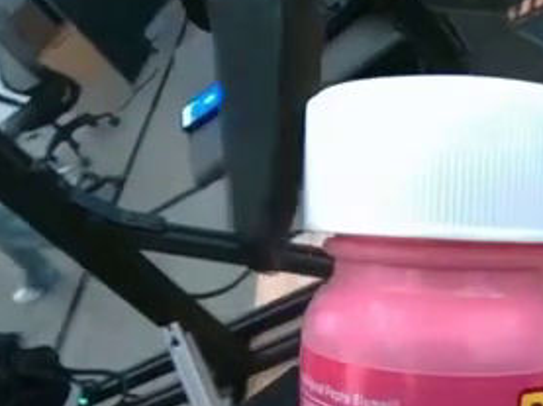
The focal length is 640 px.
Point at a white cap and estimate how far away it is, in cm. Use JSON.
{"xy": [455, 157], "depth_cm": 7.2}
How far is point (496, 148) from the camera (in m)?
0.072
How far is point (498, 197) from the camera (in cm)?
7.3
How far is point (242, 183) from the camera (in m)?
0.090
